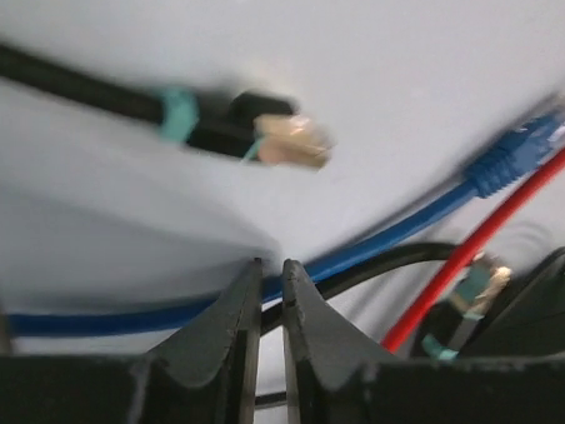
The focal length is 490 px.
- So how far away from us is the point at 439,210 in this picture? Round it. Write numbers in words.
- sixteen centimetres
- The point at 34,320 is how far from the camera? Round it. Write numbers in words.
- twelve centimetres
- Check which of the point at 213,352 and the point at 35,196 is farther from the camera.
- the point at 35,196
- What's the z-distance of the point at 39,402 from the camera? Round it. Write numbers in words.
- three centimetres
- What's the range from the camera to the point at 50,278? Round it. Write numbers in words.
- twelve centimetres
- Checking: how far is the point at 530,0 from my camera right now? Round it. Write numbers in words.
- fourteen centimetres
